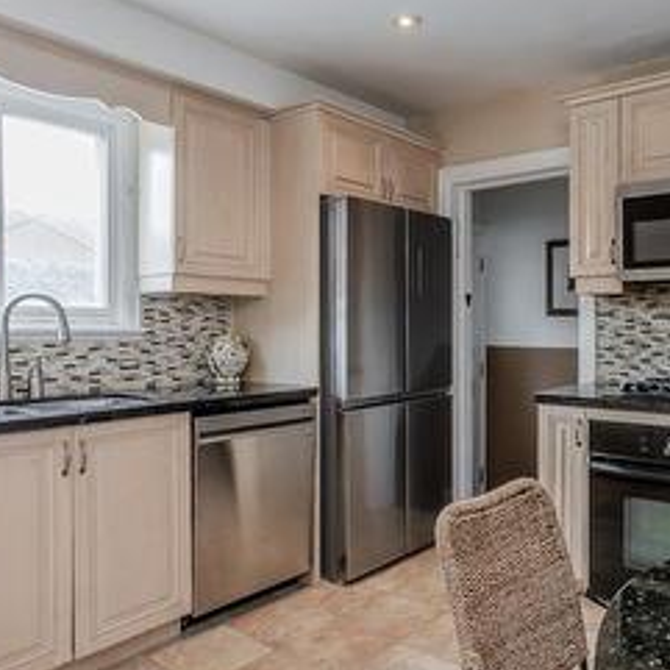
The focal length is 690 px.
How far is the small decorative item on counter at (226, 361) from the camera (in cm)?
329.1
